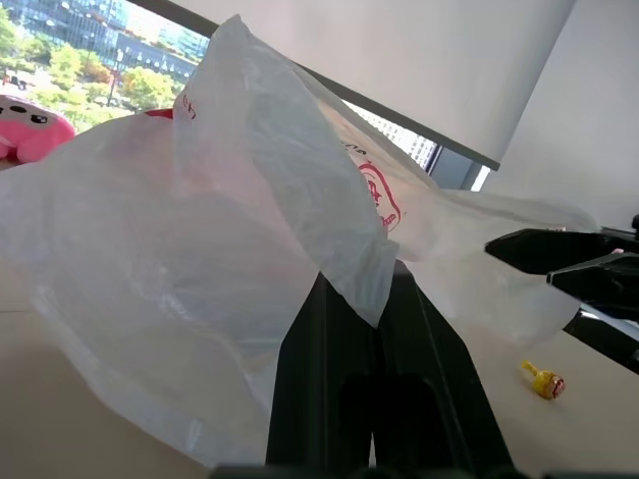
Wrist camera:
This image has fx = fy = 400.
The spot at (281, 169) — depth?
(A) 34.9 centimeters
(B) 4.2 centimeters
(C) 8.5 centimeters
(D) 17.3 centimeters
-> C
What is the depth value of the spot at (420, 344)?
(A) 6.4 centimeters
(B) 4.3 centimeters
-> A
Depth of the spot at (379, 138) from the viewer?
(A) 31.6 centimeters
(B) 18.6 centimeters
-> B
